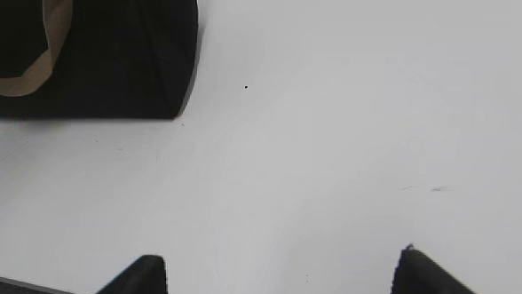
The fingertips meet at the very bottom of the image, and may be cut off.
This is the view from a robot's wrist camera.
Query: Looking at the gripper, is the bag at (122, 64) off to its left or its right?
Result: left
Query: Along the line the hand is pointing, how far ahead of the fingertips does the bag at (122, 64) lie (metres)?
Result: 0.285 metres
